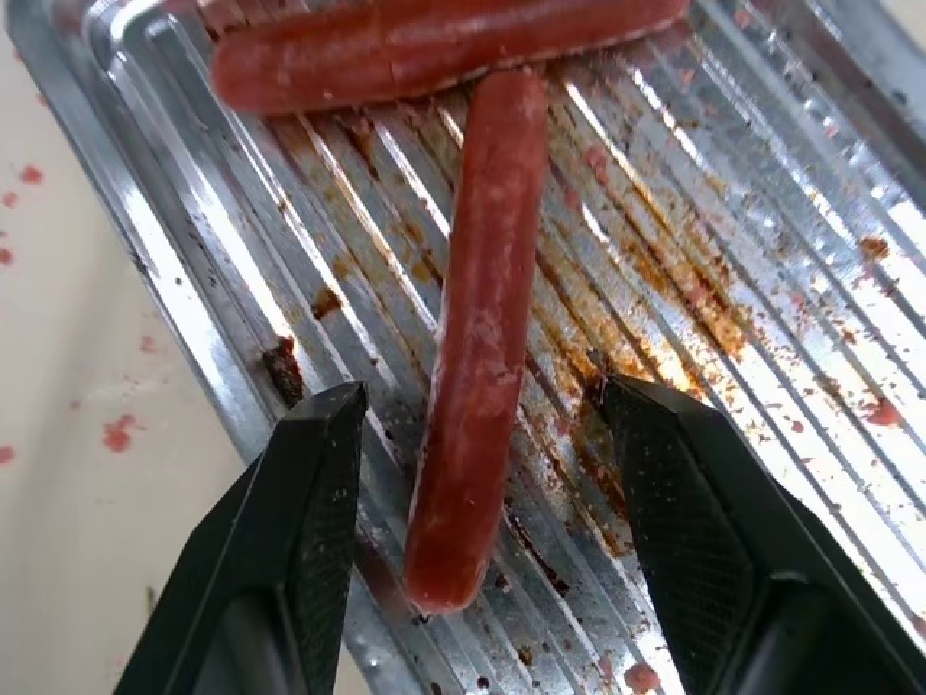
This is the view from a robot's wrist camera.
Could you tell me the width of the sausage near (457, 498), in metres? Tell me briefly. roughly 0.015 meters
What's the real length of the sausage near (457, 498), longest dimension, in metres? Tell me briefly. 0.098 meters.
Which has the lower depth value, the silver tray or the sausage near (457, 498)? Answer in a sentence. I'd say the sausage.
